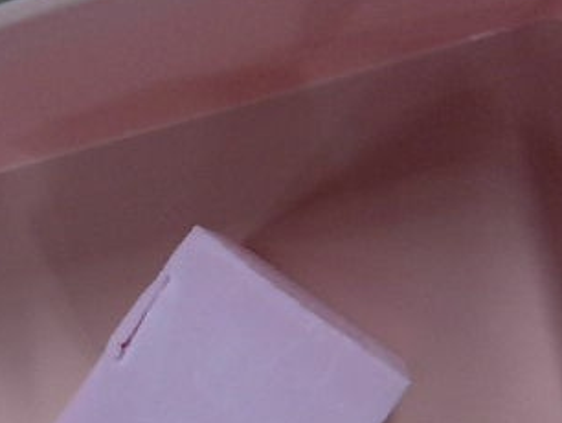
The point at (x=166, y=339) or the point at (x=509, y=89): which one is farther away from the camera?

the point at (x=509, y=89)

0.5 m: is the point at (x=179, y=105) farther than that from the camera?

no

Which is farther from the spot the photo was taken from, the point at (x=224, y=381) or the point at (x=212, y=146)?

the point at (x=212, y=146)

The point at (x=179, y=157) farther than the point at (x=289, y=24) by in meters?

0.056 m

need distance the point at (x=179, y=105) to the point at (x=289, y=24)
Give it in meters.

0.055 m

